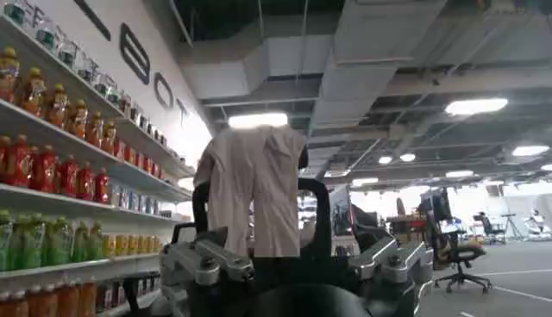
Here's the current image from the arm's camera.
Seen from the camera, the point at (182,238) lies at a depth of 112.5 cm.
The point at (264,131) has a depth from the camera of 57.9 cm.
